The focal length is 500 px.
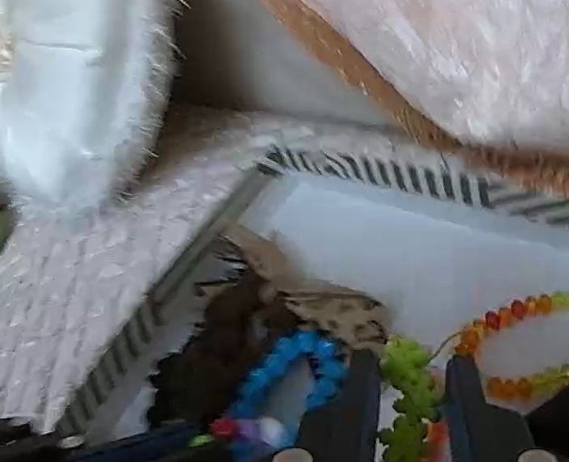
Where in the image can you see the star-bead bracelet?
[407, 431]

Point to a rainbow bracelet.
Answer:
[540,341]

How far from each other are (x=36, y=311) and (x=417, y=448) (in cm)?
38.6

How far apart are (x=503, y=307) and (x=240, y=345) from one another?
12.6 cm

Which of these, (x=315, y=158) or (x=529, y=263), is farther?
(x=315, y=158)

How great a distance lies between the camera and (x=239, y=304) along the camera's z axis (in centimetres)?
25.2

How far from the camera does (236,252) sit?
0.28m

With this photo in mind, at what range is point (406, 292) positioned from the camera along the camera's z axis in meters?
0.24

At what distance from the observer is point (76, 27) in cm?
35.0

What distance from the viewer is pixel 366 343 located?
210 mm

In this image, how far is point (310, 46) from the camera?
351 mm

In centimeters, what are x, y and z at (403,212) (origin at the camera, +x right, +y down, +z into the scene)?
(6.8, -1.1, 27.7)

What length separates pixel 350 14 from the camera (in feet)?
0.76

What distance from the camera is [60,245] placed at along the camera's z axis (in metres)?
0.46

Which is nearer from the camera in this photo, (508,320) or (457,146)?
(508,320)

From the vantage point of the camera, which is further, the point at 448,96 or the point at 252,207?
the point at 252,207

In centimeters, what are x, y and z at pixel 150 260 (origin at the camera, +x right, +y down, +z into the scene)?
(-10.5, 2.2, 37.4)

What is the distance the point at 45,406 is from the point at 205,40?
0.35 meters

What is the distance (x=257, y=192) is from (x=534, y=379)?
0.20 m
